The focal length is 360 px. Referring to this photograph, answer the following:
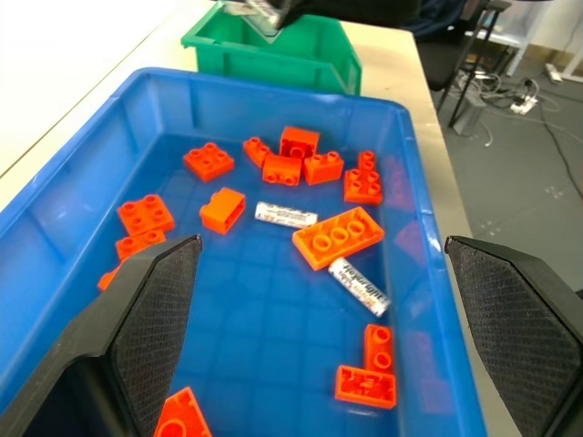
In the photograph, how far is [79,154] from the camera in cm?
22.1

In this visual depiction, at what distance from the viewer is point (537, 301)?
0.213ft

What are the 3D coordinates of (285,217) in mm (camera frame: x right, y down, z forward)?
(-5, -2, 259)

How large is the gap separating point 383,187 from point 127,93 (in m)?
0.213

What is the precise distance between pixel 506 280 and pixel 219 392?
0.156m

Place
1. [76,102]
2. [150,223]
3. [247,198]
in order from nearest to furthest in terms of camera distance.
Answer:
[150,223] < [247,198] < [76,102]

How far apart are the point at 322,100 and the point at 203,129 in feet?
0.361

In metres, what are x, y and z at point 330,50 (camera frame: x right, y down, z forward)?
(0.043, -0.195, 0.407)

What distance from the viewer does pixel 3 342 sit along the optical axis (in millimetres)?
174

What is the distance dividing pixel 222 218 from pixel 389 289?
4.80 inches

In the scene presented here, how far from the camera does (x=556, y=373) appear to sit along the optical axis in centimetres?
5.9

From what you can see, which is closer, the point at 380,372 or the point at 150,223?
the point at 380,372

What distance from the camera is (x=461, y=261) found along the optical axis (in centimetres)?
9.4

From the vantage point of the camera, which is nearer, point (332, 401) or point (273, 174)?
point (332, 401)

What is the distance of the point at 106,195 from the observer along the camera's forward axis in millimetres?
251

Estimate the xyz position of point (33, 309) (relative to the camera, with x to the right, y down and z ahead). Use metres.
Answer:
(-0.141, 0.048, 0.192)

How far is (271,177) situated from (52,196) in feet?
0.501

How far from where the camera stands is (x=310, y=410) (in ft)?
0.600

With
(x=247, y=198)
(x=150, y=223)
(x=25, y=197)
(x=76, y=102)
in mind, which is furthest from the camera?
(x=76, y=102)

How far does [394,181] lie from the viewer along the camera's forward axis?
265 millimetres

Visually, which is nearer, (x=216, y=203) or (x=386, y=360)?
(x=386, y=360)

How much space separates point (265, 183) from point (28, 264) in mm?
170

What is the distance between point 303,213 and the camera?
261 mm
